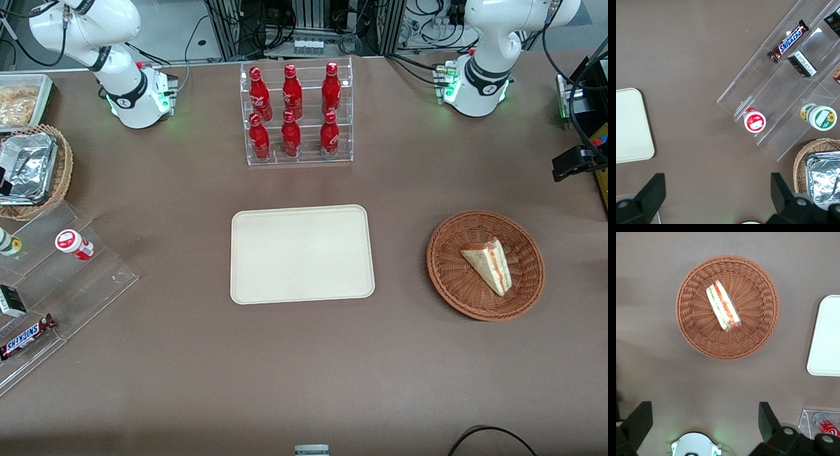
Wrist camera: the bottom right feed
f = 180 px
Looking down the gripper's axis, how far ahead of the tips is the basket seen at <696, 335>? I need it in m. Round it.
0.41 meters
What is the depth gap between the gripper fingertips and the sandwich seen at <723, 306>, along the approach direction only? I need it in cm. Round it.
32 centimeters
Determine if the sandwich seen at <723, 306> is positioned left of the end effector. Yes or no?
no
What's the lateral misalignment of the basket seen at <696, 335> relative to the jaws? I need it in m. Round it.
left 0.06 meters
